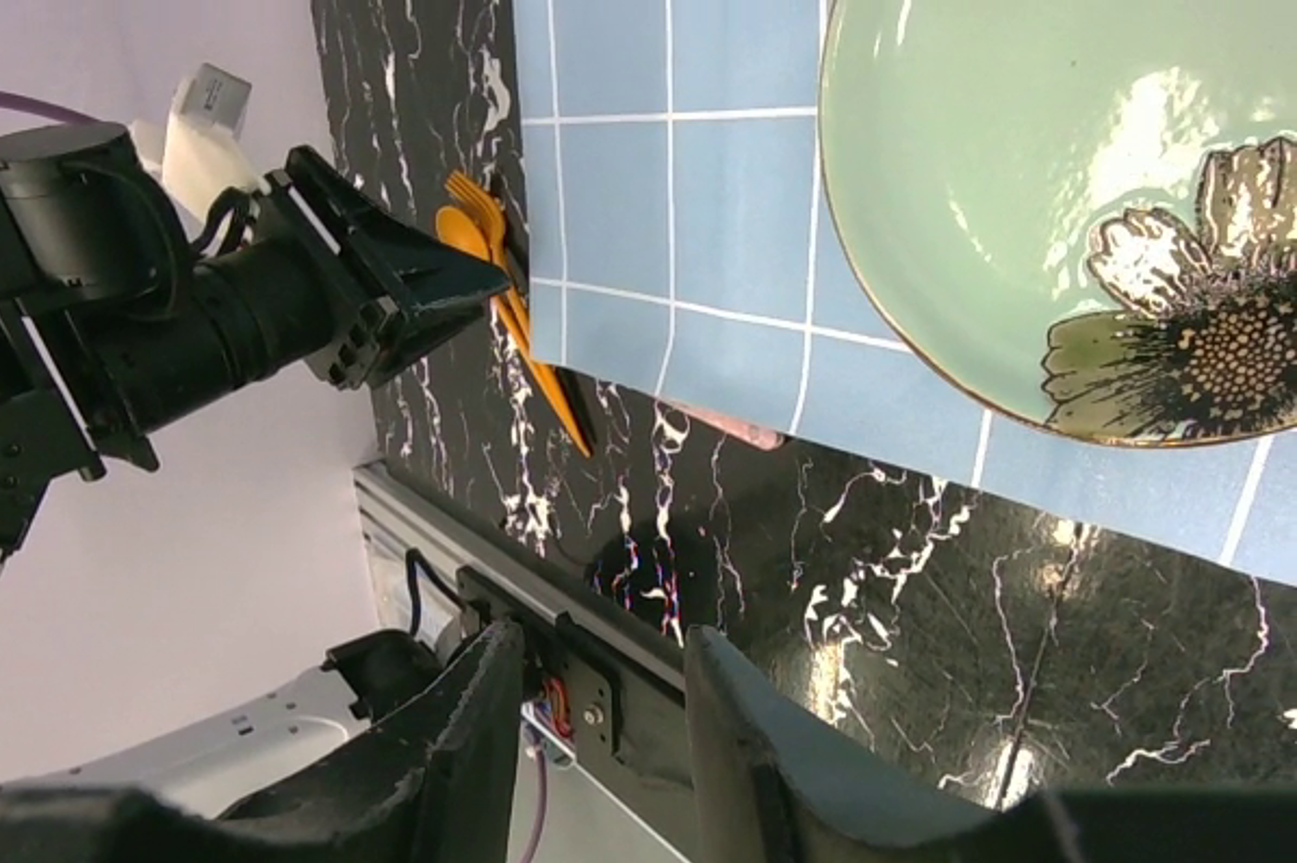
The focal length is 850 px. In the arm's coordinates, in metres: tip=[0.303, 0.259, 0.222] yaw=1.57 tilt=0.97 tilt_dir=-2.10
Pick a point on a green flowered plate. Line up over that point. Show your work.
Green flowered plate: at (1063, 178)
Going straight down, the gripper lands at: (1092, 427)
Error right in the picture ≈ -0.029 m
Error up in the picture ≈ 0.068 m
Picture right, in the arm's axes = (cos(yaw), sin(yaw)) = (cos(1.57), sin(1.57)) = (0.001, 1.000)
Picture up, in the arm's axes = (-sin(yaw), cos(yaw)) = (-1.000, 0.001)
Move = error right · picture right + error up · picture up = -0.029 · (0.001, 1.000) + 0.068 · (-1.000, 0.001) = (-0.068, -0.029) m
Goal = tip + move = (0.303, 0.259) + (-0.068, -0.029) = (0.235, 0.230) m
Length of the move = √((-0.068)² + (-0.029)²) = 0.074 m
Lined up to begin with (within 0.02 m)? 0.074 ≥ 0.02, so no
